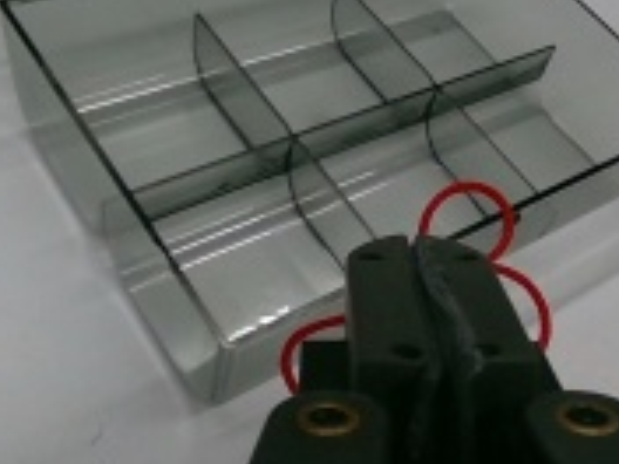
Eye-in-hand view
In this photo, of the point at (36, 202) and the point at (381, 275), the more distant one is the point at (36, 202).
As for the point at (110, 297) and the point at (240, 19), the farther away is the point at (240, 19).
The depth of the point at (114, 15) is 249 mm.
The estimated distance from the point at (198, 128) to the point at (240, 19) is 48 mm.
